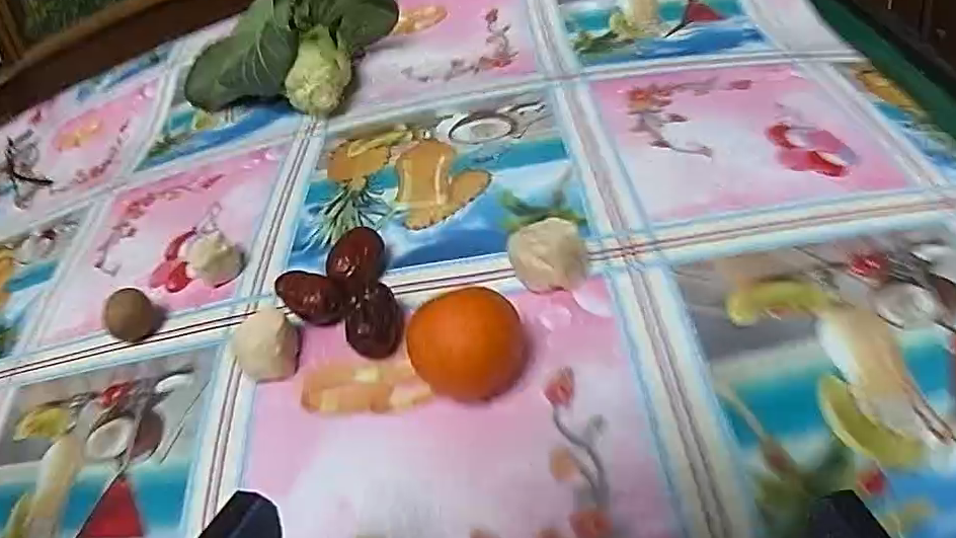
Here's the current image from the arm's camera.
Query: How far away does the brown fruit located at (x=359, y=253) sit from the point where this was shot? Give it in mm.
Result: 208
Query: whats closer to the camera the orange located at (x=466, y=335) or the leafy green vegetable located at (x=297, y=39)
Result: orange
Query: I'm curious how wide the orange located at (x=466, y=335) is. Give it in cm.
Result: 3.2
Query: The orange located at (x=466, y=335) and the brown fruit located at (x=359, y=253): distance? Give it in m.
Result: 0.069
